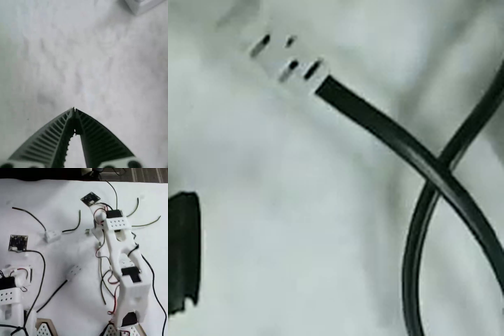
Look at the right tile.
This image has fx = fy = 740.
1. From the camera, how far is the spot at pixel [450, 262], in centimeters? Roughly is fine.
19 cm
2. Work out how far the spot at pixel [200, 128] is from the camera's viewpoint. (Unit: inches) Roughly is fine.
7 in
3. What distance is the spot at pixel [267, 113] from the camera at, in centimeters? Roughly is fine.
17 cm
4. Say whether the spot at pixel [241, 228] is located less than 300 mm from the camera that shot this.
Yes
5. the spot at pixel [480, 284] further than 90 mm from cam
Yes
